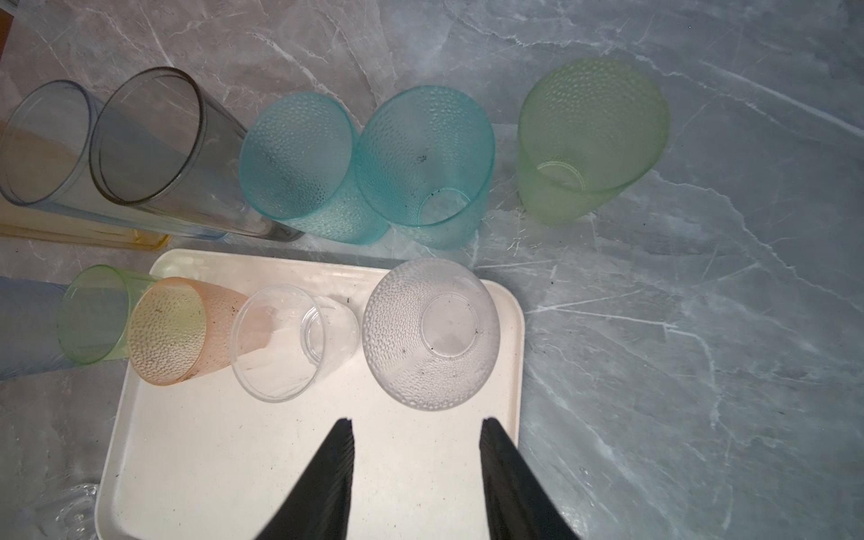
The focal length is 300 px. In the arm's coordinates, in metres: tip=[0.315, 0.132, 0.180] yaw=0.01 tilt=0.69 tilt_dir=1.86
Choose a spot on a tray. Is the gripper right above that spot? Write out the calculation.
Tray: pixel (211, 452)
Spot straight below the gripper: (462, 363)
Error right in the picture ≈ -0.238 m
Error up in the picture ≈ -0.082 m
Picture right, in the arm's axes = (cos(yaw), sin(yaw)) = (cos(0.01), sin(0.01)) = (1.000, 0.010)
Picture up, in the arm's axes = (-sin(yaw), cos(yaw)) = (-0.010, 1.000)
Move = error right × picture right + error up × picture up = -0.238 × (1.000, 0.010) + (-0.082) × (-0.010, 1.000) = (-0.237, -0.084) m
Target = tip + move = (0.315, 0.132) + (-0.237, -0.084) = (0.078, 0.048) m
Distance to move = √((-0.237)² + (-0.084)²) = 0.251 m
Lined up (within 0.02 m)? 0.251 ≥ 0.02, so no
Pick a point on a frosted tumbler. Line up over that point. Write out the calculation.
Frosted tumbler: pixel (577, 96)
Spot straight below the gripper: (462, 363)
Error right in the picture ≈ 0.086 m
Error up in the picture ≈ 0.166 m
Picture right, in the arm's axes = (cos(yaw), sin(yaw)) = (cos(0.01), sin(0.01)) = (1.000, 0.010)
Picture up, in the arm's axes = (-sin(yaw), cos(yaw)) = (-0.010, 1.000)
Move = error right × picture right + error up × picture up = 0.086 × (1.000, 0.010) + 0.166 × (-0.010, 1.000) = (0.084, 0.167) m
Target = tip + move = (0.315, 0.132) + (0.084, 0.167) = (0.399, 0.299) m
Distance to move = √(0.084² + 0.167²) = 0.187 m
Lined up already (within 0.02 m)? 0.187 ≥ 0.02, so no
